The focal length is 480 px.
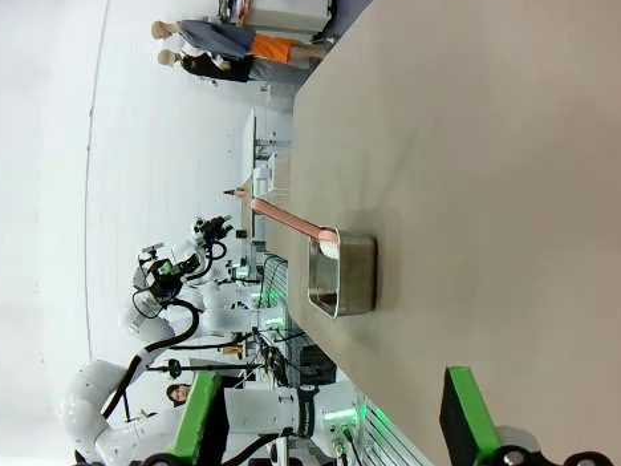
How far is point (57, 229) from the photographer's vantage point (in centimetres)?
389.4

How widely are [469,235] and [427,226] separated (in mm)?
84

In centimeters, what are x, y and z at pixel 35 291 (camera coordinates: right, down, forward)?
(-244.3, 47.6, 378.2)

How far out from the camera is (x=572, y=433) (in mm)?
270

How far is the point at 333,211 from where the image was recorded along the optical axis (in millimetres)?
872

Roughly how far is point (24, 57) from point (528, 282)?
4.94 metres

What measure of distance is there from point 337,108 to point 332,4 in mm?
3369

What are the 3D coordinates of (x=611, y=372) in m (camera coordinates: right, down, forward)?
(0.181, 0.083, 0.244)

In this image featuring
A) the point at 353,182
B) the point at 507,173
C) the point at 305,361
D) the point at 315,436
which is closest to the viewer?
the point at 507,173

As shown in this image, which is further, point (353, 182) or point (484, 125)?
point (353, 182)

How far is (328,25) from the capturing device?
12.883ft

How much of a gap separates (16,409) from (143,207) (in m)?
2.21

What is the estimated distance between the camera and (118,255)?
402.8cm

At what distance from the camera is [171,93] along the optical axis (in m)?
4.28

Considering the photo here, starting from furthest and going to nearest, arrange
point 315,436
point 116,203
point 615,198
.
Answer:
point 116,203, point 315,436, point 615,198

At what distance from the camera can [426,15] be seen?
50.6 cm

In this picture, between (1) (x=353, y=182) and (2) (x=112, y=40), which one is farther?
(2) (x=112, y=40)

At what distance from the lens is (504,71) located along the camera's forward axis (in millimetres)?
364

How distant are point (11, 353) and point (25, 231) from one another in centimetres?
109.5

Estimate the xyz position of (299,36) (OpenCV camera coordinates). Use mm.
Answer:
(-114, -1706, 3971)

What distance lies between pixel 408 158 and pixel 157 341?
99.1 cm

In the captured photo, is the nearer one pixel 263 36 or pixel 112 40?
pixel 263 36

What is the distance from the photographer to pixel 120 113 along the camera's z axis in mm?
4148
